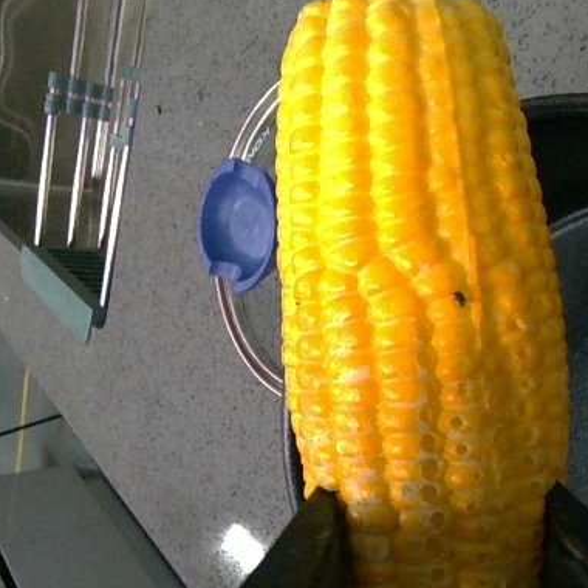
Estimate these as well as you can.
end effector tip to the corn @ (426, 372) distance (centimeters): 2.5
